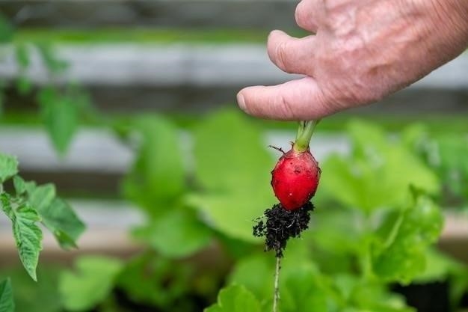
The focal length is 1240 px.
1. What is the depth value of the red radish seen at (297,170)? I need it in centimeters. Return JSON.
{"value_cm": 59.8}
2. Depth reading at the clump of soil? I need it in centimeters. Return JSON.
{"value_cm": 60.7}
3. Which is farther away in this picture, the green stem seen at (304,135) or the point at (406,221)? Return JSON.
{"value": "point at (406,221)"}
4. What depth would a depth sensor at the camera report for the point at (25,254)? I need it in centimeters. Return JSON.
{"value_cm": 60.5}
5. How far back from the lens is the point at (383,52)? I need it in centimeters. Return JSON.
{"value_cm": 57.0}
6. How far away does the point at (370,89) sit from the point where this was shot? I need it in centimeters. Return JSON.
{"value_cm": 57.7}
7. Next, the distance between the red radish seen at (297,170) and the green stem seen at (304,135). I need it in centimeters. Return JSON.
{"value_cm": 1.8}
